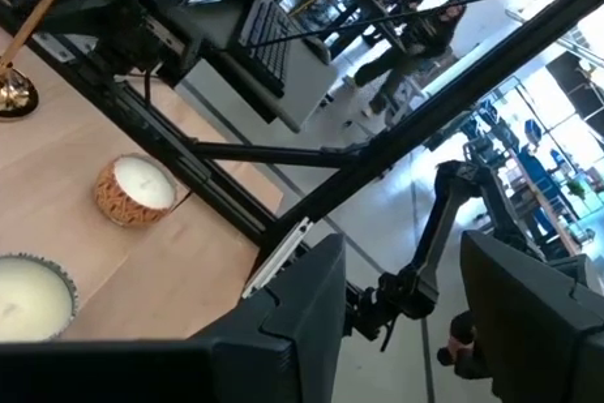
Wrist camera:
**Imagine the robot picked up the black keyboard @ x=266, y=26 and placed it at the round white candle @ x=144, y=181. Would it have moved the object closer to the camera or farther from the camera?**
closer

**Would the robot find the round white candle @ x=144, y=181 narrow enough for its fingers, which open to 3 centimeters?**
no

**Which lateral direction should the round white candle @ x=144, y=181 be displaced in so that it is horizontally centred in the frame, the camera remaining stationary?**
right

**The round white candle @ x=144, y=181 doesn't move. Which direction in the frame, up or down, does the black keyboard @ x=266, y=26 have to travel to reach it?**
down

